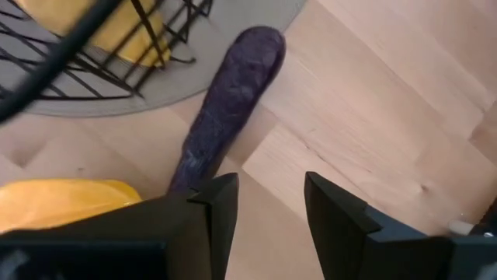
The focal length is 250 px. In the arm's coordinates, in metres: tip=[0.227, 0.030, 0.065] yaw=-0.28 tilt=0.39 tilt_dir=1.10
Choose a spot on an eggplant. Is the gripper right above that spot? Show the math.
Eggplant: at (226, 105)
Going straight down, the gripper lands at: (254, 166)
Gap right in the image ≈ -0.021 m
Gap up in the image ≈ 0.039 m
Image right, in the arm's axes = (cos(yaw), sin(yaw)) = (cos(-0.28), sin(-0.28)) = (0.961, -0.276)
Image up, in the arm's axes = (-sin(yaw), cos(yaw)) = (0.276, 0.961)
Move = gap right × image right + gap up × image up = -0.021 × (0.961, -0.276) + 0.039 × (0.276, 0.961) = (-0.009, 0.043) m
Goal = tip + move = (0.227, 0.030) + (-0.009, 0.043) = (0.218, 0.073) m
Distance to move = √((-0.009)² + 0.043²) = 0.044 m
Lined up (within 0.02 m)? 0.044 ≥ 0.02, so no
